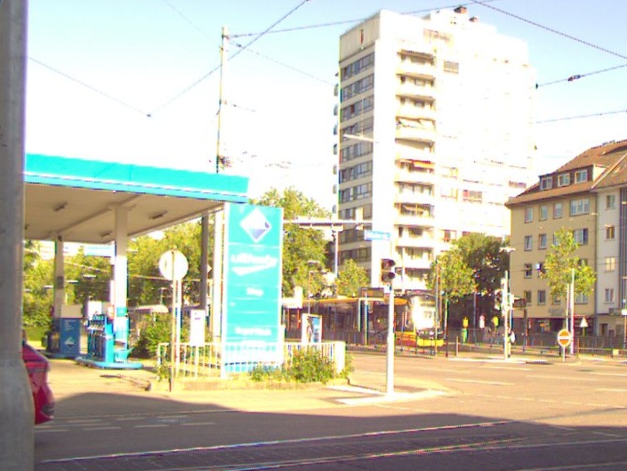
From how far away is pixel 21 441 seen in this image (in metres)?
9.52

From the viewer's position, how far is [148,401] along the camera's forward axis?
1541cm

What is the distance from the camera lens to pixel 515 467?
8.02 meters

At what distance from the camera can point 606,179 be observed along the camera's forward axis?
257ft

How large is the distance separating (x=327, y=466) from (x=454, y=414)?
5.17 m

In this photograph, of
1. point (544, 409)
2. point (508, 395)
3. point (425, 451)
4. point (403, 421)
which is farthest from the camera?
point (508, 395)

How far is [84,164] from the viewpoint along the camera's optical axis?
22.8 m

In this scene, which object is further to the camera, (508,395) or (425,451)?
(508,395)

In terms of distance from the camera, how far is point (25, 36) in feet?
5.59

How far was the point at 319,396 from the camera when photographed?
16.7 meters

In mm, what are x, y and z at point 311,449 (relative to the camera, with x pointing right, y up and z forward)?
(-11, -2158, 9065)

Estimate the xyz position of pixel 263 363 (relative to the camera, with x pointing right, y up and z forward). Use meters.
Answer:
(-1.07, -2.69, 18.99)

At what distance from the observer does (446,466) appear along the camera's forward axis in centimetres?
799

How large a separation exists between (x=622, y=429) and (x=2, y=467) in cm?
751

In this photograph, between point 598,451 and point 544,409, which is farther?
point 544,409

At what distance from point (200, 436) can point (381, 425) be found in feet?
8.14

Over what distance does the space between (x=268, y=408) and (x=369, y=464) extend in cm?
651

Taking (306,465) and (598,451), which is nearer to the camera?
(306,465)

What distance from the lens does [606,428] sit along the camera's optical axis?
11006 mm

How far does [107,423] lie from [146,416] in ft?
4.21

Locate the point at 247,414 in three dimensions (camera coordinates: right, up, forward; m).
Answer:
(-0.99, -2.61, 13.21)

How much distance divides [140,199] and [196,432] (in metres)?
16.7

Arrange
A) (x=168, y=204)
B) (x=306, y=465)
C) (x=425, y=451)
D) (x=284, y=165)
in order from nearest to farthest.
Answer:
(x=306, y=465), (x=425, y=451), (x=168, y=204), (x=284, y=165)
